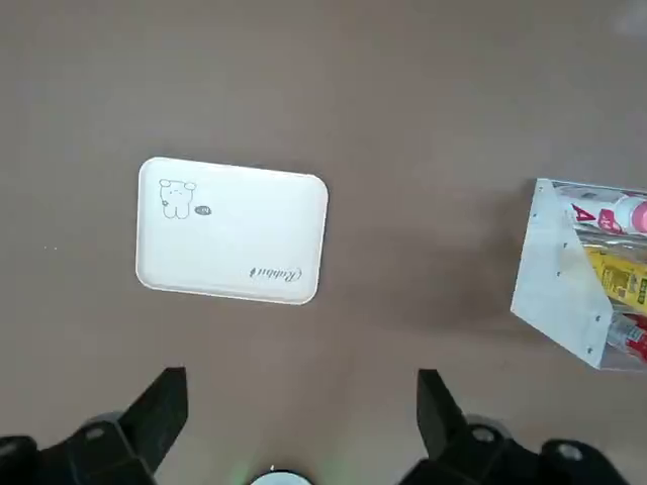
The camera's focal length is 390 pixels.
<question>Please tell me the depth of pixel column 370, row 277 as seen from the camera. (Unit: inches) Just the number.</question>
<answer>26.8</answer>
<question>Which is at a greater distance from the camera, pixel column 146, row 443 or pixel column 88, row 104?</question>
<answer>pixel column 88, row 104</answer>
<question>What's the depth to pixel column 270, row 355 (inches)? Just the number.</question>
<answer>27.6</answer>
